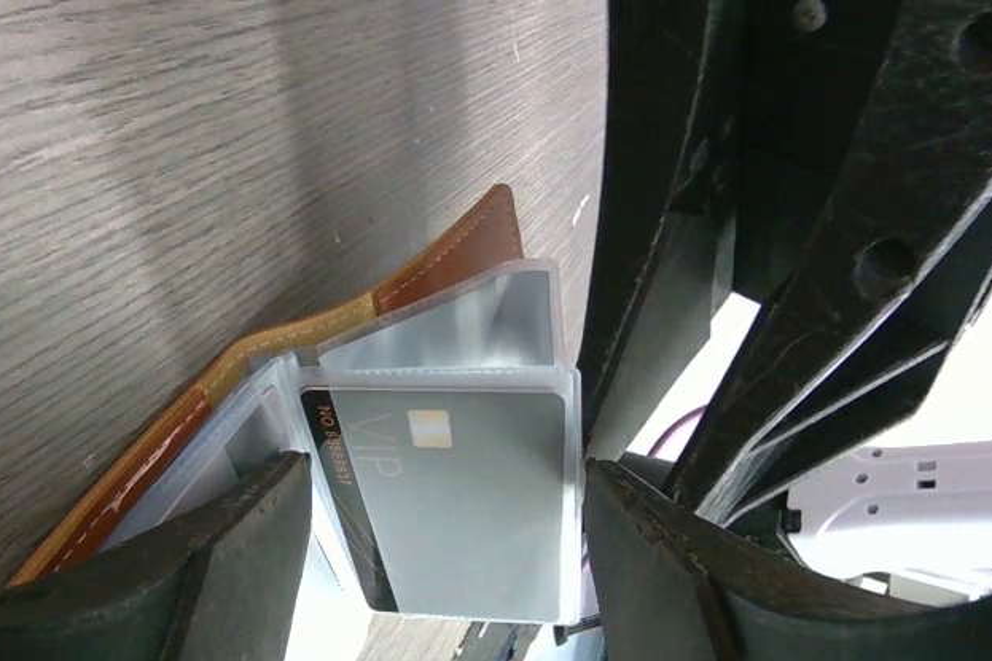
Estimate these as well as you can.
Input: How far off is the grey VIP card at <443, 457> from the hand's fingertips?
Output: approximately 0.3 centimetres
